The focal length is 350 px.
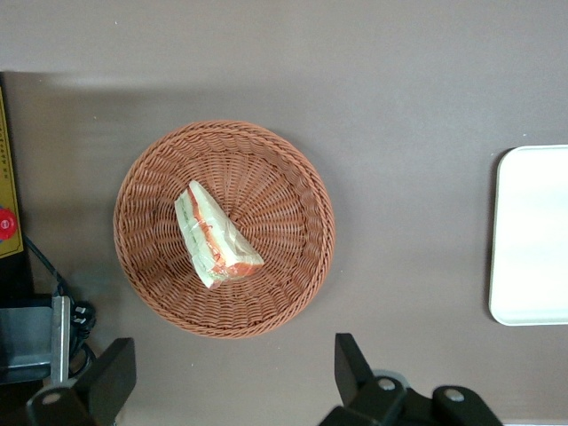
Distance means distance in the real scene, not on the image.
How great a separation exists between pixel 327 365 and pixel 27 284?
471 mm

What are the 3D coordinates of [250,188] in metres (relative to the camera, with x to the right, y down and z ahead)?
(-0.049, -0.040, 0.477)

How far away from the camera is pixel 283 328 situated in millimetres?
529

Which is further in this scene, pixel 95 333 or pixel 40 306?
pixel 95 333

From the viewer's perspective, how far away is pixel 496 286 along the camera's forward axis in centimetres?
51.1

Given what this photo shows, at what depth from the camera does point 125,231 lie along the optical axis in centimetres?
45.9

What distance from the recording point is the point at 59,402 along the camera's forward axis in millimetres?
98

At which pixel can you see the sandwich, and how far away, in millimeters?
[214, 236], 403 millimeters

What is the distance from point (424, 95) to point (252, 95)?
0.237 metres

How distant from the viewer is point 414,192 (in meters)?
0.493

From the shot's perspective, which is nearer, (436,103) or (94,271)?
(436,103)

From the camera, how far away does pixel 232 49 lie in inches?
18.34

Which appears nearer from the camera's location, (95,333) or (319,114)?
(319,114)

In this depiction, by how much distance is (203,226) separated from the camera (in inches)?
16.34

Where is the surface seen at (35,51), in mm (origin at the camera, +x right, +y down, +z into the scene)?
(-345, -227, 470)

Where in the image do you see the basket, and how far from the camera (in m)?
(150, 265), 0.488 m

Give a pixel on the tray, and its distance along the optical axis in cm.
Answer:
(532, 240), 49.9 cm

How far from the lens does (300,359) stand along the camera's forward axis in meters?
0.538

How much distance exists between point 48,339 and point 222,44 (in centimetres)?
46.8

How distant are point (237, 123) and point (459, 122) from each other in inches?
12.04
